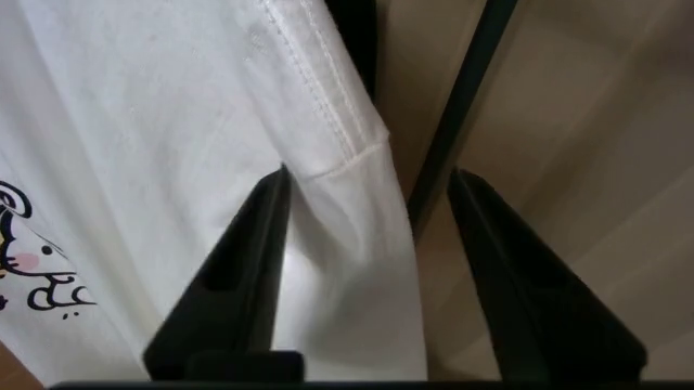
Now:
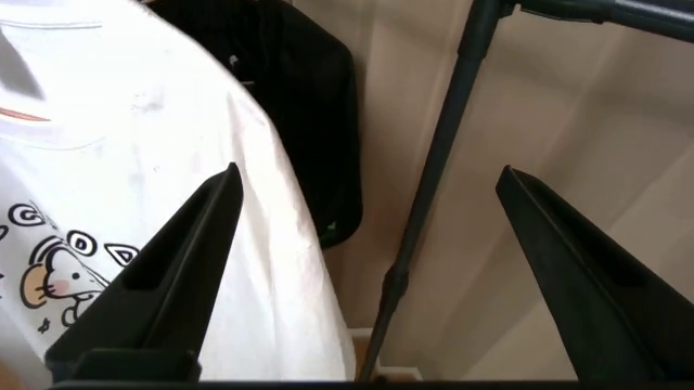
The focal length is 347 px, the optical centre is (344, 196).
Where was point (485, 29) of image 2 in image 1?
out of view
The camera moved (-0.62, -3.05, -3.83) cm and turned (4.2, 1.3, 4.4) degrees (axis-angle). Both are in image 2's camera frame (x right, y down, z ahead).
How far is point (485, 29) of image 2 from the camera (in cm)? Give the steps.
Match in image 1: out of view, so can't triangulate
Estimated depth ≈ 24.6 cm
